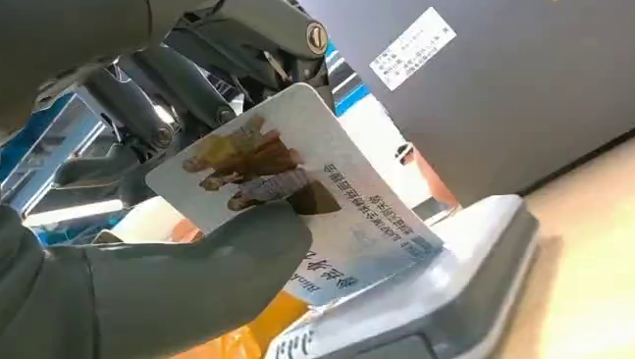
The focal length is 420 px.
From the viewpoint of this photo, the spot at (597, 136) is 31 cm away.
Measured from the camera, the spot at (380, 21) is 33 cm away.
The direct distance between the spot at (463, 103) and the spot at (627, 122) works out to 11 cm.
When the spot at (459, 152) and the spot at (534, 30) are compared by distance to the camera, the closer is the spot at (534, 30).
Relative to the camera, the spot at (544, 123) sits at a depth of 32 cm.
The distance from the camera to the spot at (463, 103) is 33 cm.
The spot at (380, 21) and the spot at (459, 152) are 12 cm apart.
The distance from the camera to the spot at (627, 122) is 31 cm.
